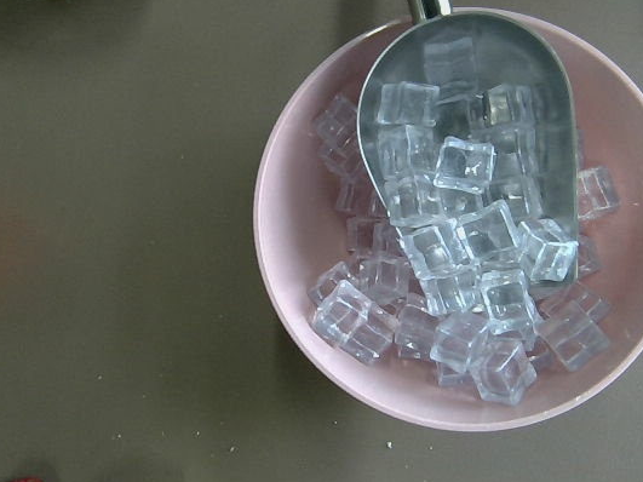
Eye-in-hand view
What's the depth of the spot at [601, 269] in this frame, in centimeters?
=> 29.9
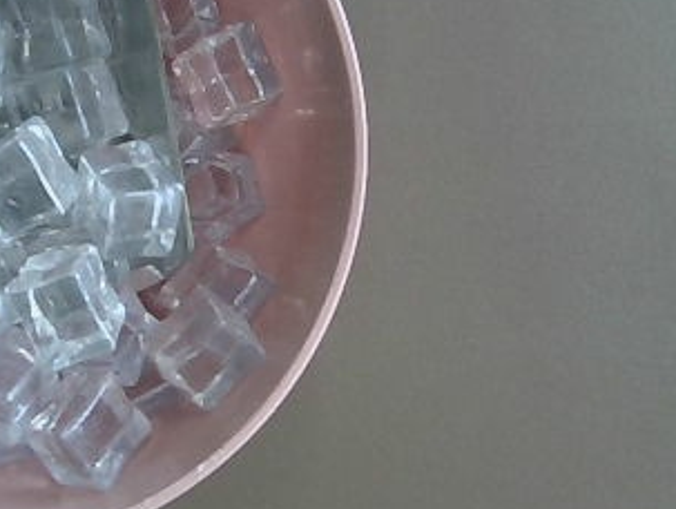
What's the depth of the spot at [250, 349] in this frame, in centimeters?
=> 27.4
